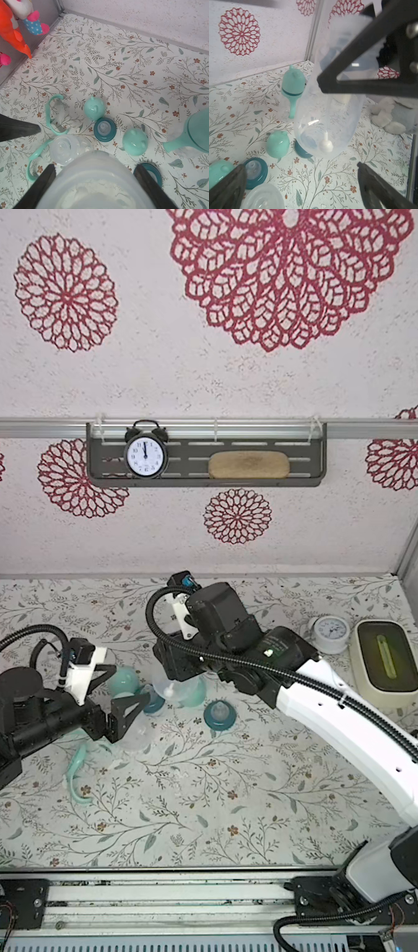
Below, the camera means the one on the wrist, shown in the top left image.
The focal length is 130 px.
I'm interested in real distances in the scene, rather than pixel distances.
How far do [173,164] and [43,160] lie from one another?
0.36 meters

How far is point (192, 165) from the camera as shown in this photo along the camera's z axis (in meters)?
0.34

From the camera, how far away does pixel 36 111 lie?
44.2cm

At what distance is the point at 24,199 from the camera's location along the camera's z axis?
6.3 centimetres

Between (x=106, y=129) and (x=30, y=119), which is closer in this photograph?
(x=106, y=129)

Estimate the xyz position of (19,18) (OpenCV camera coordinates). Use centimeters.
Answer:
(-32.9, -31.2, 45.6)

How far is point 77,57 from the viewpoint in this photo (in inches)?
20.08

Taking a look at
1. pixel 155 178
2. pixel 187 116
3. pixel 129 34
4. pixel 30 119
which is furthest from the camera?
pixel 129 34

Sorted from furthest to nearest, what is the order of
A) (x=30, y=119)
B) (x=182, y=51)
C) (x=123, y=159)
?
(x=182, y=51) → (x=30, y=119) → (x=123, y=159)

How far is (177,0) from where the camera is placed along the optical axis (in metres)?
0.41

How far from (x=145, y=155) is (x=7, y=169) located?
41.9cm

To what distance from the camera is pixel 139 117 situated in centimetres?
39.5

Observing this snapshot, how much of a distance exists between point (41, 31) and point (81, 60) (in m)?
0.23

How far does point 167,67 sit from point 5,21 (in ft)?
1.88

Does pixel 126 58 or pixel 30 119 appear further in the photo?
pixel 126 58

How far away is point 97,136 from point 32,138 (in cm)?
22.3

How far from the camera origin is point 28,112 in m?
0.44

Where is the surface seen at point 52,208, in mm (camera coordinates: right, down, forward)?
(-26, 47, 61)

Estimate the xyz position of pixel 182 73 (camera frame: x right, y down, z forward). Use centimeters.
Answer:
(25.3, -9.6, 43.2)

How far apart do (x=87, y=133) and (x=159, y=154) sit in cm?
20.9

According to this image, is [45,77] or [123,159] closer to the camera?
[123,159]

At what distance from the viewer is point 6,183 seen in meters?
0.36

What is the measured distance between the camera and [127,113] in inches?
15.90
